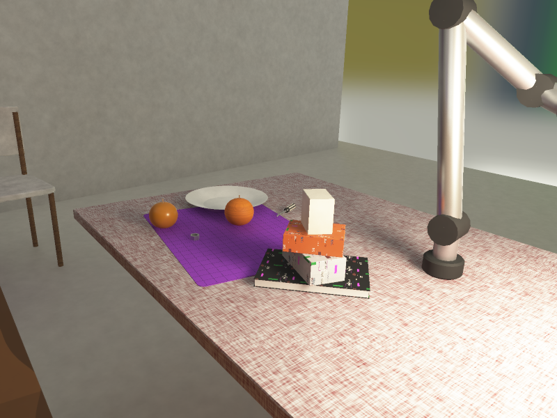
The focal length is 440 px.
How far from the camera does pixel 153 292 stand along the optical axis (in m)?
0.82

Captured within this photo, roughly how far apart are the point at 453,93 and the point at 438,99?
30 mm

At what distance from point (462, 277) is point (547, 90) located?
37.9 centimetres

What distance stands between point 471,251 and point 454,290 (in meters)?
0.22

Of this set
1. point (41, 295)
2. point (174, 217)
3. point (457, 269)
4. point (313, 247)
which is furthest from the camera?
point (41, 295)

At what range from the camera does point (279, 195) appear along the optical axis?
1393mm

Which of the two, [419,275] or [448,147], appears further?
[419,275]

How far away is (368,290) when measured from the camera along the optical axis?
78.6cm

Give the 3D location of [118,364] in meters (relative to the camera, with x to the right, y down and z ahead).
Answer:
(-0.624, 0.603, 1.715)

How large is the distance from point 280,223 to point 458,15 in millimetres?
618

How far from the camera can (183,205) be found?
1264 millimetres

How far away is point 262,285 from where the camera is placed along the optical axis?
32.23 inches

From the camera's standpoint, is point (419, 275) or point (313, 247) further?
point (419, 275)

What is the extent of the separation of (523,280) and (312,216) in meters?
0.46

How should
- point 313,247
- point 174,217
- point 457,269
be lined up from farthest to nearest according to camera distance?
1. point 174,217
2. point 457,269
3. point 313,247

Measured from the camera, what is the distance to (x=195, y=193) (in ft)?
4.30

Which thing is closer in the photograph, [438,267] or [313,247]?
[313,247]

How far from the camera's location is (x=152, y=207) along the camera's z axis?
1065 mm

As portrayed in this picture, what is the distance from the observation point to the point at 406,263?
94.0cm

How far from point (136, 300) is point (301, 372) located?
1742 millimetres

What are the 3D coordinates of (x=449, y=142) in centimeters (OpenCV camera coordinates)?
(31.7, -12.3, 81.9)

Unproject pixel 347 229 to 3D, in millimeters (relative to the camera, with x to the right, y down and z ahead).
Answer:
(177, 52, 1124)

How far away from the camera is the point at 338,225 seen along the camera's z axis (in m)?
0.86
